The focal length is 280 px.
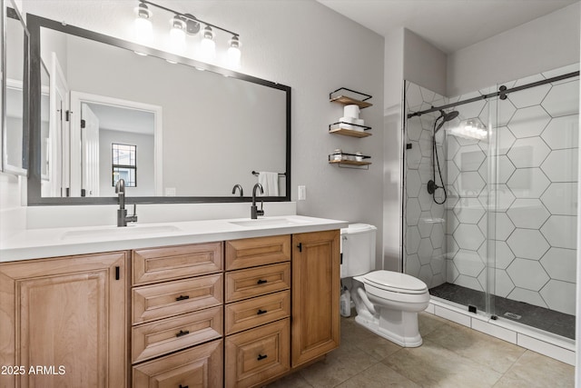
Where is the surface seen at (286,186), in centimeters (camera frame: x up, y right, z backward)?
(6, -3, -217)

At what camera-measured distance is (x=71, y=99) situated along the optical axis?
56.4 inches

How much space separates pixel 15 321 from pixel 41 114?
946 millimetres

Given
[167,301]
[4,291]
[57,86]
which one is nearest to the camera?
[4,291]

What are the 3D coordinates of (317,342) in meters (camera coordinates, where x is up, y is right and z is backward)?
(-0.86, 0.16, -1.63)

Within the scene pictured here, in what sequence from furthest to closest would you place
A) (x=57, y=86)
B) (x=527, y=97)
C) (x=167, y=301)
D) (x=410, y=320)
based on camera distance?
(x=527, y=97) → (x=410, y=320) → (x=57, y=86) → (x=167, y=301)

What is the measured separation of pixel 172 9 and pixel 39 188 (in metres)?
1.23

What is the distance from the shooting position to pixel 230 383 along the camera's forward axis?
132 centimetres

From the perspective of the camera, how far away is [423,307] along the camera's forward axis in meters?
1.93

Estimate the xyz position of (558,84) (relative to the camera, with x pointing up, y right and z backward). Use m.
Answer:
(0.87, 2.14, -2.24)

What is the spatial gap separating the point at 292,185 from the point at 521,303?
2248 millimetres

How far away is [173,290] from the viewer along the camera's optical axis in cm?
117

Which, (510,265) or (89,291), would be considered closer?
(89,291)

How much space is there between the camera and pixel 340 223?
1701 mm

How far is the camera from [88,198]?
57.7 inches

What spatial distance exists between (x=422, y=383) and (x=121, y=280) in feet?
5.50

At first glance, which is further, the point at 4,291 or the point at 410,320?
the point at 410,320

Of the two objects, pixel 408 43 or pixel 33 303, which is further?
pixel 408 43

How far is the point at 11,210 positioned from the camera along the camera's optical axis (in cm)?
112

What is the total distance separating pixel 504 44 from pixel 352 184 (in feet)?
7.02

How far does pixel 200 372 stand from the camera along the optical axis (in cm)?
124

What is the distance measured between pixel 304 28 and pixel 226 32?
2.42 ft

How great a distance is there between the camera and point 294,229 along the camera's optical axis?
1506mm
